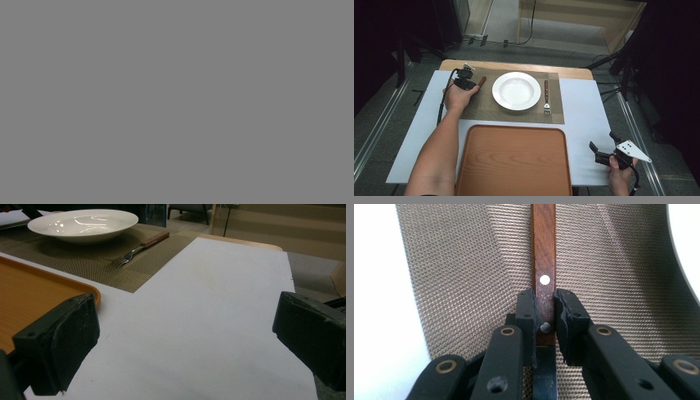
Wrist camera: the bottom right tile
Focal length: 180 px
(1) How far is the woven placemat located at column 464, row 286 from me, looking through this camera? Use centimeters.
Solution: about 11.2 centimeters
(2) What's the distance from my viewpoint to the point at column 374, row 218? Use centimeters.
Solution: about 11.2 centimeters
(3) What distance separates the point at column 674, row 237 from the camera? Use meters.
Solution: about 0.096 meters
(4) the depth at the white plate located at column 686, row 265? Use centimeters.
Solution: about 9.5 centimeters
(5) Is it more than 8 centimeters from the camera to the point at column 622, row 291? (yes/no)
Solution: yes
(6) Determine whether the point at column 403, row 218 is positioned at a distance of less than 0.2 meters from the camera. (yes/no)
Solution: yes
